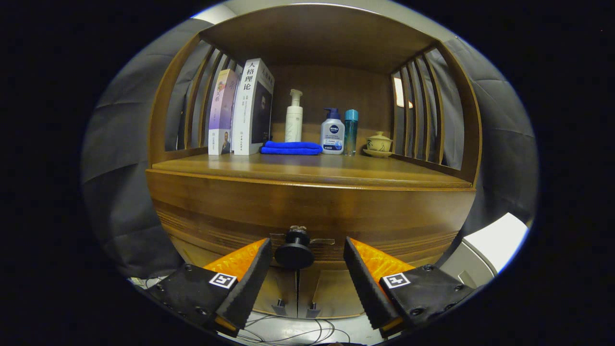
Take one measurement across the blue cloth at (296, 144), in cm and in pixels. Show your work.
True size ≈ 12.3 cm
Edge pixels: (264, 144), (320, 145)
Size in pixels = sqrt((320 - 264)^2 + (145 - 144)^2) = 56 px
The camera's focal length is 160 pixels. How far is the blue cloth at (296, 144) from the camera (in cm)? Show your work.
Distance from the camera = focal length * true size / size in pixels = 160 * 12.3 / 56 = 35.1 cm
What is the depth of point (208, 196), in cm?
16.6
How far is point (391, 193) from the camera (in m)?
0.156
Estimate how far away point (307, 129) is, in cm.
47.5
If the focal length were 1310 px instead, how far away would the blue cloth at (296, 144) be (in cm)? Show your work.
Distance from the camera = focal length * true size / size in pixels = 1310 * 12.3 / 56 = 287.7 cm
